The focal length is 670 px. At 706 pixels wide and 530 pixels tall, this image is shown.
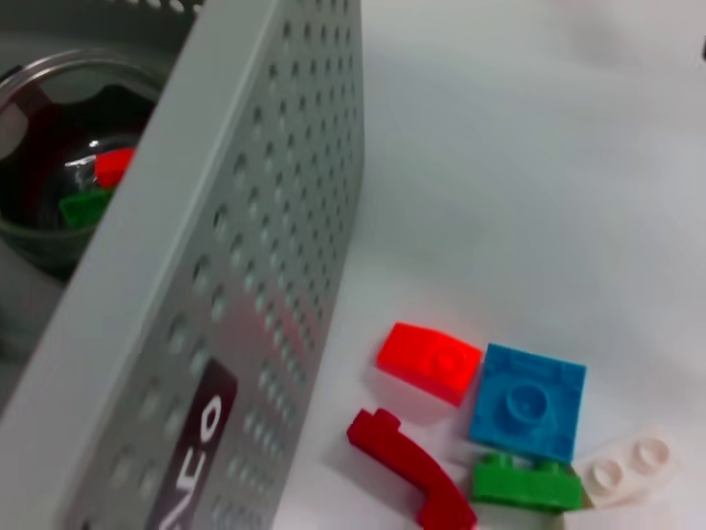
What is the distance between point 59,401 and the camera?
0.234 ft

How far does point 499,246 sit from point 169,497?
0.168 metres

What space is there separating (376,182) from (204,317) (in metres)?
0.163

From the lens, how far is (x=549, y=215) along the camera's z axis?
0.254m

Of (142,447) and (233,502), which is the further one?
(233,502)

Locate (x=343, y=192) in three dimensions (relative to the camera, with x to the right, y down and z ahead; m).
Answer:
(-0.001, -0.025, 0.214)

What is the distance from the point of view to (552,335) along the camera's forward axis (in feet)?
0.768

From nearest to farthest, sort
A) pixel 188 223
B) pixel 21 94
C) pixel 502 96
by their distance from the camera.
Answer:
1. pixel 188 223
2. pixel 21 94
3. pixel 502 96

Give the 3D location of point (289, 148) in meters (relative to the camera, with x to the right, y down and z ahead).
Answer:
(-0.012, -0.026, 0.144)

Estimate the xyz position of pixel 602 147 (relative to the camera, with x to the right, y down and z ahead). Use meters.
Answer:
(0.101, -0.048, 0.265)

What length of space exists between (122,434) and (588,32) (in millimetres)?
269

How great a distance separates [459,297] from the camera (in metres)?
0.242

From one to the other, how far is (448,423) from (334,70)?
120mm

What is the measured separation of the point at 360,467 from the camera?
22.0 centimetres

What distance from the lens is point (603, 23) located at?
292 mm

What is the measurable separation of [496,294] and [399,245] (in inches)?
1.57

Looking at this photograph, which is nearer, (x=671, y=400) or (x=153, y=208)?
(x=153, y=208)

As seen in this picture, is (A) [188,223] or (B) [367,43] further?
(B) [367,43]

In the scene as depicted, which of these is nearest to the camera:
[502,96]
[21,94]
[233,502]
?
[233,502]

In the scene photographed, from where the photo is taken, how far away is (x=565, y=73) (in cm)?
28.2

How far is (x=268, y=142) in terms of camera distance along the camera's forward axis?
128 mm

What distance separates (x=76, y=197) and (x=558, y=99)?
19.1cm

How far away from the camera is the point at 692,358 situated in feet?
0.745
